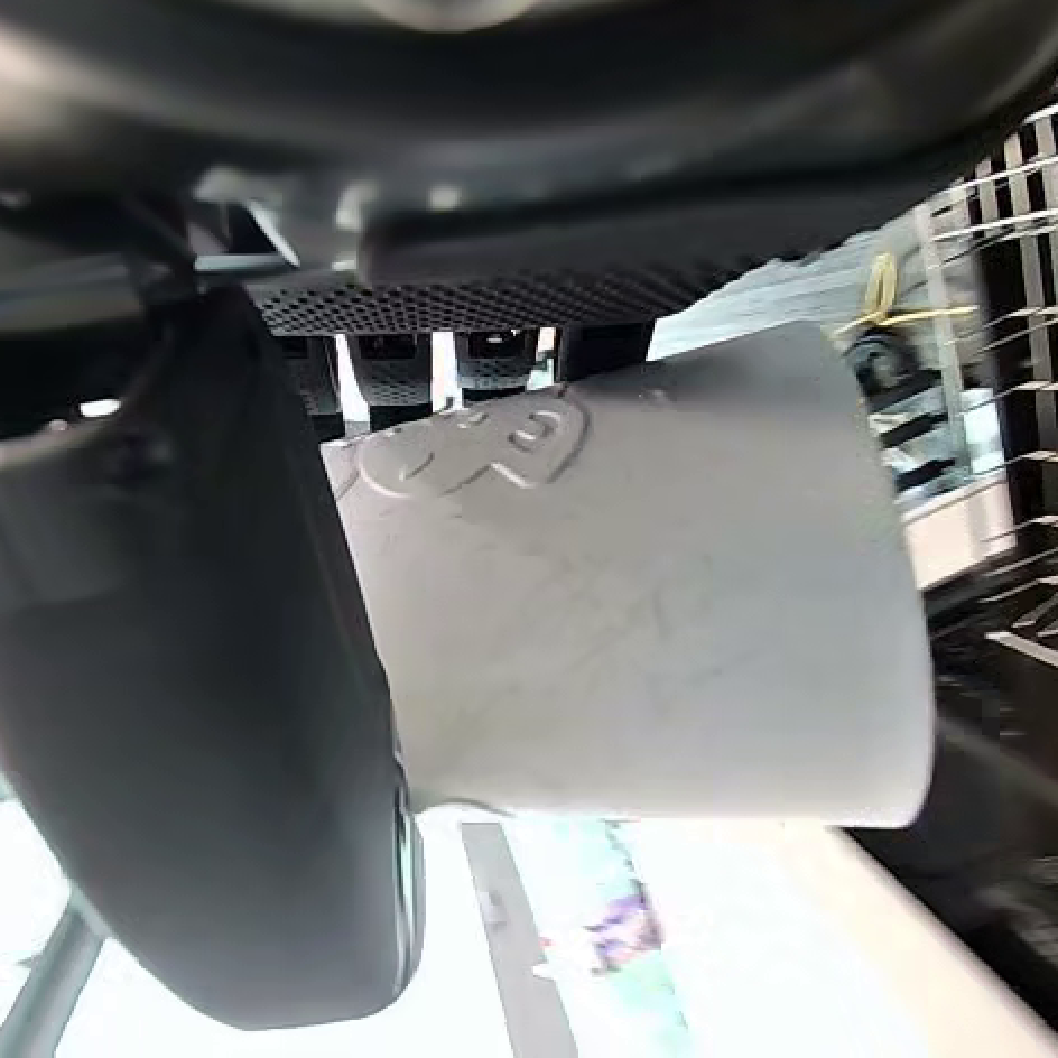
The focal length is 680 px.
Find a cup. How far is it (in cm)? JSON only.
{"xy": [648, 613], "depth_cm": 8.5}
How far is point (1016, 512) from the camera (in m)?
0.51
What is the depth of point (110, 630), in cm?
4.9
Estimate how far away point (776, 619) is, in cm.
8.3
